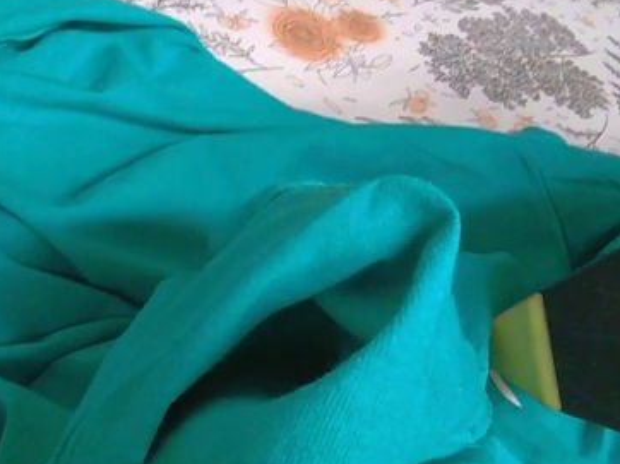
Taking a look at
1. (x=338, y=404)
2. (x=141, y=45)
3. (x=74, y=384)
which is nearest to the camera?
(x=338, y=404)

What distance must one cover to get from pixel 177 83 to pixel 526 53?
0.268m

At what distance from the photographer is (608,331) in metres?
0.185

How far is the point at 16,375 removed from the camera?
21.0 cm

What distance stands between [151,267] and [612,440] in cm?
17.9

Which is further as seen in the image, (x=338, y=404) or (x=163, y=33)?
(x=163, y=33)

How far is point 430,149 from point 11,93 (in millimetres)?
186

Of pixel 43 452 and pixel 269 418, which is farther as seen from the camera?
pixel 43 452

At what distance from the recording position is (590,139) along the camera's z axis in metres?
0.438

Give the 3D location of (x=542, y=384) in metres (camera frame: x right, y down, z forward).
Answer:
(0.068, 0.045, 0.198)

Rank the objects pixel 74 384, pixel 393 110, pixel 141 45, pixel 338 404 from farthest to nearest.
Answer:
pixel 393 110 → pixel 141 45 → pixel 74 384 → pixel 338 404

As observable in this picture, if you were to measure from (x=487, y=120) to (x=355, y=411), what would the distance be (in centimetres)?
35.6

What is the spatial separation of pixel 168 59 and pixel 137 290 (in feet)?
0.419

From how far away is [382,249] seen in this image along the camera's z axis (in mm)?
102

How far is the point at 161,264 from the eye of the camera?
0.800 ft

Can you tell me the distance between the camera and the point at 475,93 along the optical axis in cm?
42.6

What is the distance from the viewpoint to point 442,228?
99mm

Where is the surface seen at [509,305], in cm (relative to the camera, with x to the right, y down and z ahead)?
(7.0, 2.6, 23.7)

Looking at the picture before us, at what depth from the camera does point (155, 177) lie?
27.0 centimetres

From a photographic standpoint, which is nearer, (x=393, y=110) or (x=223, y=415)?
(x=223, y=415)

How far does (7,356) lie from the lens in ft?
0.689

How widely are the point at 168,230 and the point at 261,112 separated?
0.091 m

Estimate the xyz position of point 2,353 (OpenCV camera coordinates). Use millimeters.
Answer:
(-101, 40, 210)
